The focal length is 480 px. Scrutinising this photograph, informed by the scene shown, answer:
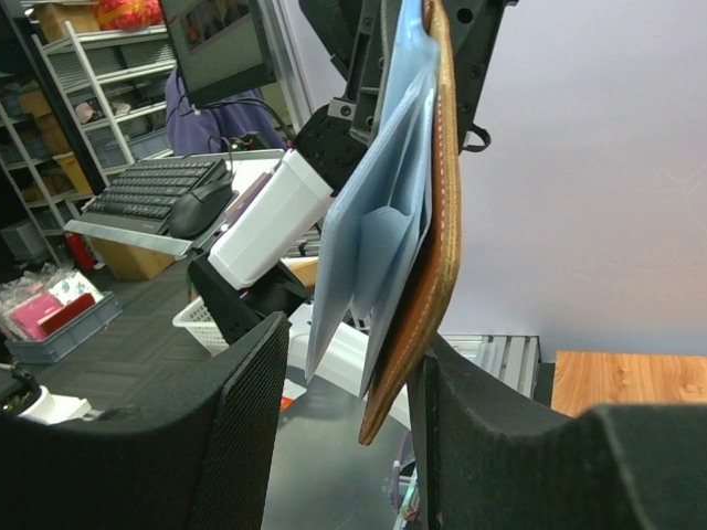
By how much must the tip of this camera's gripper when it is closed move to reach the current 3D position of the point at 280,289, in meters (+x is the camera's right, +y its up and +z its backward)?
(-0.079, -0.009, -0.384)

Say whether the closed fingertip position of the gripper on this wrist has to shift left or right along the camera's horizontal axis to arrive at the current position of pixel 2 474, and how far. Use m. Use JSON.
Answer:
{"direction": "left", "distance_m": 0.025}

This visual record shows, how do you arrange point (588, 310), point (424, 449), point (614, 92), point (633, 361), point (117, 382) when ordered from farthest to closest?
point (117, 382) → point (588, 310) → point (633, 361) → point (614, 92) → point (424, 449)

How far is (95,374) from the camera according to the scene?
275.7 cm

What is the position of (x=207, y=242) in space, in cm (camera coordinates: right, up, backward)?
(-16.9, 2.6, -55.4)

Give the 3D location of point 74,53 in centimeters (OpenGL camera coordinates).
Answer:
(-216.7, 164.6, -371.1)

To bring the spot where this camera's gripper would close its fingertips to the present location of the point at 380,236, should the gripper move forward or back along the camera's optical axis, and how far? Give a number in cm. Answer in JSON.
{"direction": "back", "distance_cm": 4.3}

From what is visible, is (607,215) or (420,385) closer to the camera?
(420,385)

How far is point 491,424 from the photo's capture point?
64mm

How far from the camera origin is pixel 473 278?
76.2 centimetres

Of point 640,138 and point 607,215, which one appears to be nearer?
point 640,138

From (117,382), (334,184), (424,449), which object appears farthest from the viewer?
(117,382)

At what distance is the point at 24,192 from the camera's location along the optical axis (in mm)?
4020

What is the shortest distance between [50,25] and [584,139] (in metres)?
4.313

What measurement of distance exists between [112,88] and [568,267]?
165.83 inches

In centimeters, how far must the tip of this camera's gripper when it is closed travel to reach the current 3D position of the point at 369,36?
17.5

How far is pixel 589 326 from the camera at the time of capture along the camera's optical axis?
71.8 cm

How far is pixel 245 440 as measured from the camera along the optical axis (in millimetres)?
93

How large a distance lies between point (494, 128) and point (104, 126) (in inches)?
160.22

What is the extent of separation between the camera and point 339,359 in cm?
49.3

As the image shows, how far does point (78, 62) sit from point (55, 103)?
0.386 metres

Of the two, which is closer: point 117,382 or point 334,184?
point 334,184

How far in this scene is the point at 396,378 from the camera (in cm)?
11.1

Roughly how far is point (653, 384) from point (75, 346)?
135.44 inches

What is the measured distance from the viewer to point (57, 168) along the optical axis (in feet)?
13.287

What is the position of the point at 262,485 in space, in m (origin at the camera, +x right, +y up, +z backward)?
(-0.021, -0.051, -0.110)

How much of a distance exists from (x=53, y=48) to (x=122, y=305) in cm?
204.0
